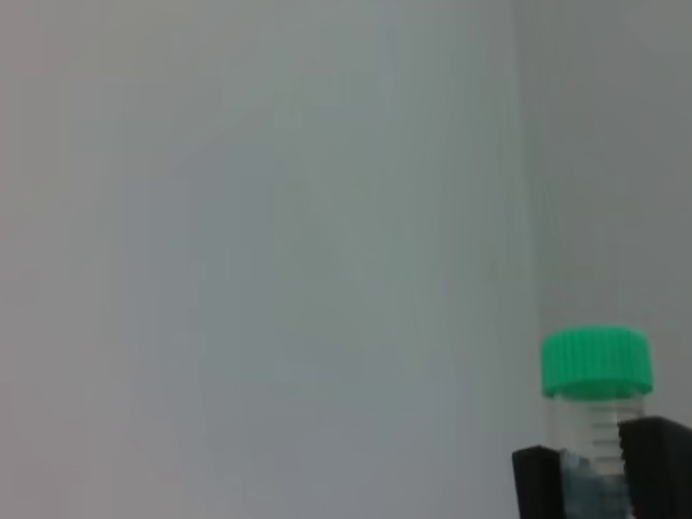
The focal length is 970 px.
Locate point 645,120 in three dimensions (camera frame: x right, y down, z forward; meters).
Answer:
(0.199, -0.093, 0.644)

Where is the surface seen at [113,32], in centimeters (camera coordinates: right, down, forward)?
(-10.9, -10.7, 45.9)

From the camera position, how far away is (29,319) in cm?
40.2

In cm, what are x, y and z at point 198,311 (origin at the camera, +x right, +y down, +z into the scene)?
(-7.1, 2.5, 46.4)

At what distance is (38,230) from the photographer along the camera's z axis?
0.412 m

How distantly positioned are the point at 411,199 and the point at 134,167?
203mm

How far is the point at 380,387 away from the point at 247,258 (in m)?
0.116

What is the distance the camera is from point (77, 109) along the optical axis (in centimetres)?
43.7

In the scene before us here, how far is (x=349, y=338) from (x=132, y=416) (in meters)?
0.147

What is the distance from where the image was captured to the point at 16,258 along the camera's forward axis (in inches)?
15.87

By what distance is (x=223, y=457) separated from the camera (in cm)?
46.0

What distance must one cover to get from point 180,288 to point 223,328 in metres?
0.030

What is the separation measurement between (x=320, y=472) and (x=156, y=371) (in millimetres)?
113

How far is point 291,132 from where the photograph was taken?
53.4 cm

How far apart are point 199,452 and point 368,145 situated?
0.220 meters

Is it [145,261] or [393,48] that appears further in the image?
[393,48]

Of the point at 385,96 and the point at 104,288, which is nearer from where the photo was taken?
the point at 104,288

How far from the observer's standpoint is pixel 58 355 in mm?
408

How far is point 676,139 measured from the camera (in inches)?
24.64

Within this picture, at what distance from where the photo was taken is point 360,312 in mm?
547

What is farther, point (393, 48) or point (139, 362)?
point (393, 48)
